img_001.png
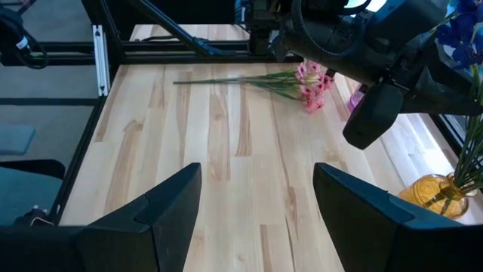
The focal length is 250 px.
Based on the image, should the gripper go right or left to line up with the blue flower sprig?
Right

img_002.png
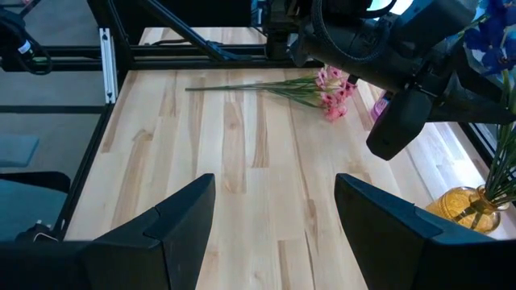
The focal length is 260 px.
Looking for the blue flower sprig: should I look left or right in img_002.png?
Right

